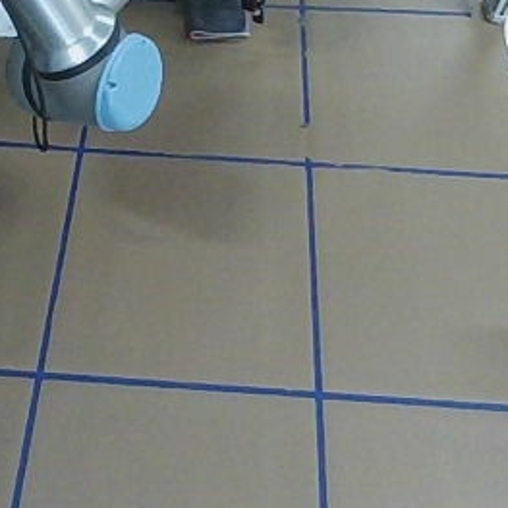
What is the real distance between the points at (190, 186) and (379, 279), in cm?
33.9
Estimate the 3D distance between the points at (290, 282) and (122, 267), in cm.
26.3
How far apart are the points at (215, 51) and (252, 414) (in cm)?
70.2
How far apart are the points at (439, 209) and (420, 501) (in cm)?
46.3
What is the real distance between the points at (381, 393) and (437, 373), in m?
0.091
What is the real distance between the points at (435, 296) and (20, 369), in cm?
63.2
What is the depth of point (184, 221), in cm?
117.2
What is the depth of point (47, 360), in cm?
103.1
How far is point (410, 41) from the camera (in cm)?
141.0
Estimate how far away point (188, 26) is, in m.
1.414
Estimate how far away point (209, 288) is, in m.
1.099
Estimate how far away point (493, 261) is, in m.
1.125
